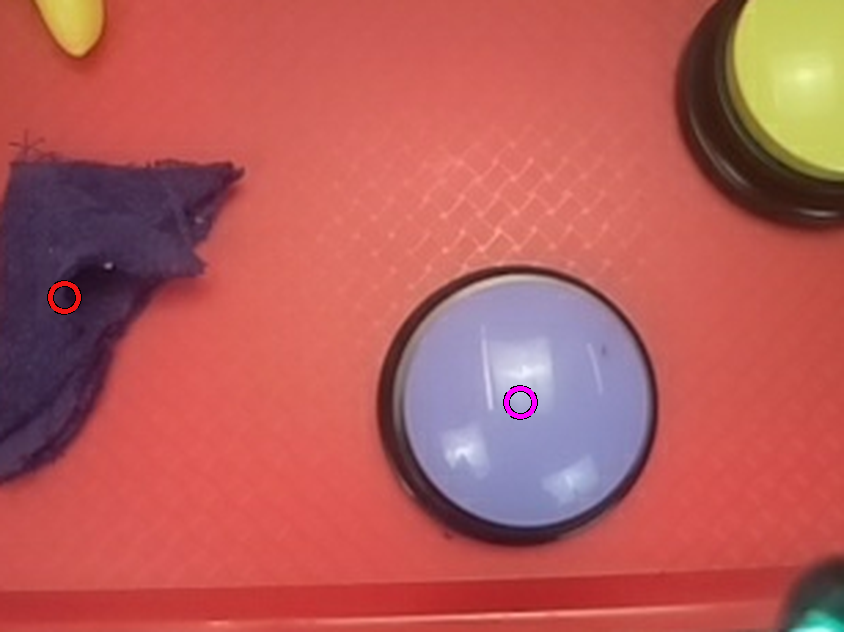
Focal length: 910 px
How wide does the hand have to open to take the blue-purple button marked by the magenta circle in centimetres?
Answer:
8.3
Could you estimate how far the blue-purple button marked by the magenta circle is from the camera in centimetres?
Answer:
26.3
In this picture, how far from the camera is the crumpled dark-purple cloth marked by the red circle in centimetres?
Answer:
28.7
